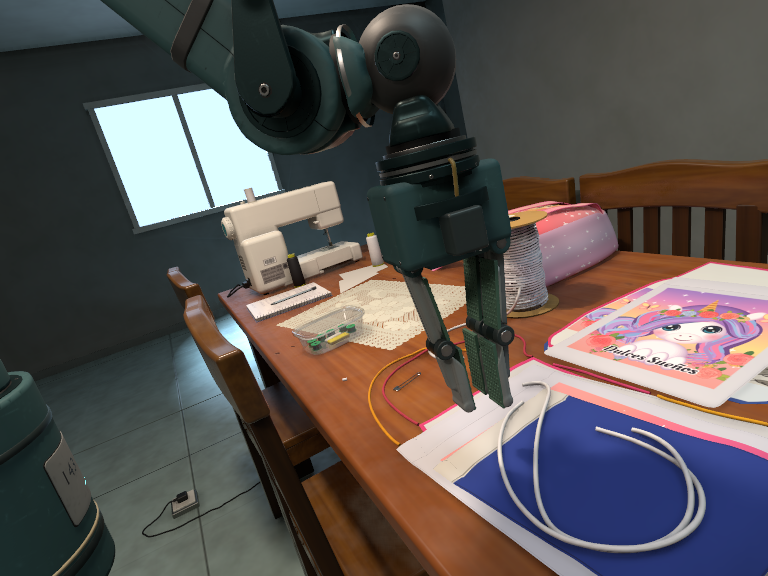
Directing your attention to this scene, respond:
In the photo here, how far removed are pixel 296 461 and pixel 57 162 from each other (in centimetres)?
379.9

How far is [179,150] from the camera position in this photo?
418.8cm

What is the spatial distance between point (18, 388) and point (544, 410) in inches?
28.93

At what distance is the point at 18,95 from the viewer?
3.653 m

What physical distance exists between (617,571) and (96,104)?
4.635m

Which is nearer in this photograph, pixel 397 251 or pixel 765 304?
pixel 397 251

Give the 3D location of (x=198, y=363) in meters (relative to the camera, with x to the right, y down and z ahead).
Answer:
(-1.342, 0.546, 3.414)

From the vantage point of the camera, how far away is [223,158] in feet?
14.297

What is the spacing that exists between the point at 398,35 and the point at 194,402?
2809 mm

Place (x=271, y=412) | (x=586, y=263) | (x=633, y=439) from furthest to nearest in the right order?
1. (x=271, y=412)
2. (x=586, y=263)
3. (x=633, y=439)

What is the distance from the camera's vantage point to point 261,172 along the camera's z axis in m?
4.525

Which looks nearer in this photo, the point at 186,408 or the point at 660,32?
the point at 660,32

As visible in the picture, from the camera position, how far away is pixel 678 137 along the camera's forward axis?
1.675 meters

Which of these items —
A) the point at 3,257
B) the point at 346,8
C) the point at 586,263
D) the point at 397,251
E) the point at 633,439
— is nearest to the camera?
the point at 397,251

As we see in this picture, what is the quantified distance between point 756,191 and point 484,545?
0.877 metres

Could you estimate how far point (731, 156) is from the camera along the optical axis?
5.078 feet

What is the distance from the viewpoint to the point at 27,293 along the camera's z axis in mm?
3864

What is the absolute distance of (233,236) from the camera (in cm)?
147.9

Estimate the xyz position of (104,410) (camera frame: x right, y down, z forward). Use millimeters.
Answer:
(-1774, 778, 2995)

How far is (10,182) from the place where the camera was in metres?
3.710

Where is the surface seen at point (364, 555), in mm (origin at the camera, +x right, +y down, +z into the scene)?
(-35, 475, 838)

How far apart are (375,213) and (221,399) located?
258.5cm

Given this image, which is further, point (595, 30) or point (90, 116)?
point (90, 116)
